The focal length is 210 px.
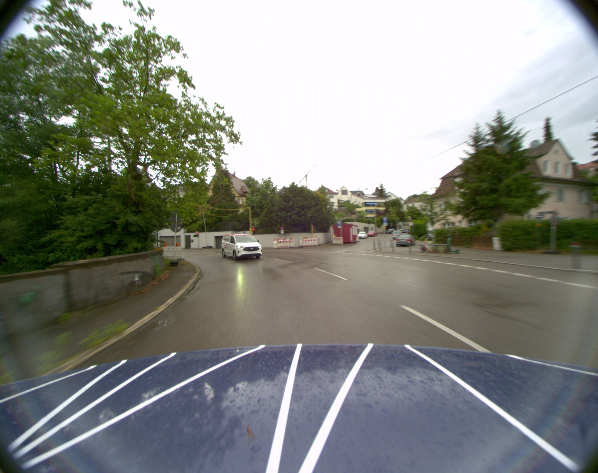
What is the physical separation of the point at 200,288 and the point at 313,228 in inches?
943

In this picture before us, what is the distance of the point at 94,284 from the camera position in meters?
4.60

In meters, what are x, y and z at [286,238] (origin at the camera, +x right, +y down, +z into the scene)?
(-2.01, -0.06, 30.35)

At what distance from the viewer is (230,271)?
11374mm

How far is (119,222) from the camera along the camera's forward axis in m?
10.5

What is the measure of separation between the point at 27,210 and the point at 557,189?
44.7m

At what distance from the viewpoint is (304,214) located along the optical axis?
97.7 ft

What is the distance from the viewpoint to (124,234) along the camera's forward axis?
37.5 ft

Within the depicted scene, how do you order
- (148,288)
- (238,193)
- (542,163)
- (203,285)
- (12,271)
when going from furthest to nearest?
(238,193)
(542,163)
(12,271)
(203,285)
(148,288)

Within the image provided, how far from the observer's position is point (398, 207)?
7973cm

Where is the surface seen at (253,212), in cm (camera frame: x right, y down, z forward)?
(-751, -422, 3411)

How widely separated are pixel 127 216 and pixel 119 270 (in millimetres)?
7974

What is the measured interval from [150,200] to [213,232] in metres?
21.5

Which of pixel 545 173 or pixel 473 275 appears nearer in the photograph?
pixel 473 275

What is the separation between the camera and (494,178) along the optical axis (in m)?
19.5

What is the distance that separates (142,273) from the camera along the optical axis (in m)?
6.58

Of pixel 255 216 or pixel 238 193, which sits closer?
pixel 255 216

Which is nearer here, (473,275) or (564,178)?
(473,275)

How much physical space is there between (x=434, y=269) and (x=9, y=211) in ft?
67.6

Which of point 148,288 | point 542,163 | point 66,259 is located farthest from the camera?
point 542,163

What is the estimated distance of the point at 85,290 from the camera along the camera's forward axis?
435 centimetres

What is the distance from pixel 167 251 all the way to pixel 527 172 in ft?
116

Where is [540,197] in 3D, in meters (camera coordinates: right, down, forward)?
(21.48, -3.66, 18.79)
